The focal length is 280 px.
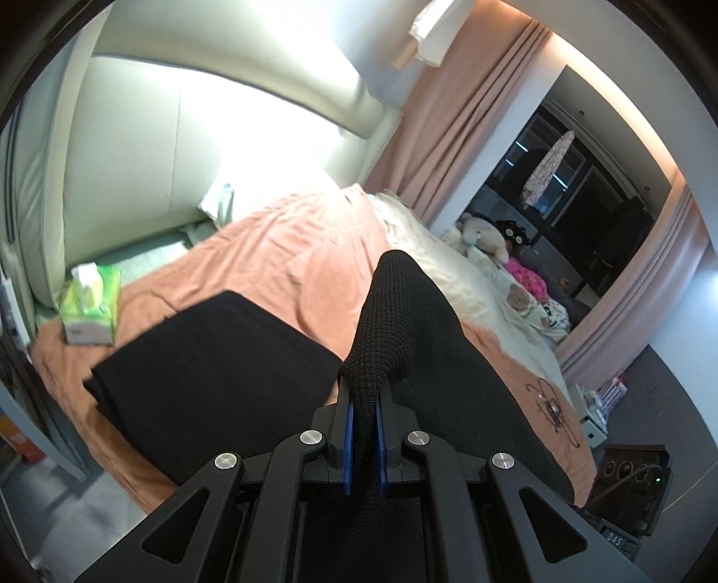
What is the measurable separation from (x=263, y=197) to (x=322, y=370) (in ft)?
1.40

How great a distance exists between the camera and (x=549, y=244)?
2.07 meters

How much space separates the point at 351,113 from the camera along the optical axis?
937 millimetres

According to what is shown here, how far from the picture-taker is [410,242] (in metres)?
1.14

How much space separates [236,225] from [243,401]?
0.40m

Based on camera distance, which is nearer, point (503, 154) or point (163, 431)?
point (163, 431)

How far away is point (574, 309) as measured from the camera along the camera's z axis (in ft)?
5.37

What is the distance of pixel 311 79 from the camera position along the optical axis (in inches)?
23.42

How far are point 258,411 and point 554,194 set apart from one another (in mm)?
2738

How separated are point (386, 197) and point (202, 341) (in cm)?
126.6

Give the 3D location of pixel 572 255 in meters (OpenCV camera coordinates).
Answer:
(2.027, -0.513, 2.015)

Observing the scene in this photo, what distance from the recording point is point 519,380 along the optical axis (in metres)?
0.89

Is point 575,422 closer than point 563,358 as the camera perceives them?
Yes

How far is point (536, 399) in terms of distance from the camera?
857 mm

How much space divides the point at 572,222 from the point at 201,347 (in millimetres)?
2839

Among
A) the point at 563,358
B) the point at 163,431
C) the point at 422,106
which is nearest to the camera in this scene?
the point at 163,431

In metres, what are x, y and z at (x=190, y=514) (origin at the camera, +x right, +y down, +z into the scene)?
(-0.042, 0.050, 0.043)

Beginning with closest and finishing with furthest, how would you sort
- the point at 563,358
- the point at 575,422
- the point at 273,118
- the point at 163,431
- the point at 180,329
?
the point at 163,431 < the point at 180,329 < the point at 273,118 < the point at 575,422 < the point at 563,358

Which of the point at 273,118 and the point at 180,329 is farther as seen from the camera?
the point at 273,118

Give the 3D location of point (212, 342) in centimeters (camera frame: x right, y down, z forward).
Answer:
(-16.7, 3.7, 27.7)

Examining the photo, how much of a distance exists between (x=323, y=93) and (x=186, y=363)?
900mm

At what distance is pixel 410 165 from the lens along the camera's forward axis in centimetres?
141.5

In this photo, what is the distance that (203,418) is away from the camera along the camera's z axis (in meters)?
0.21
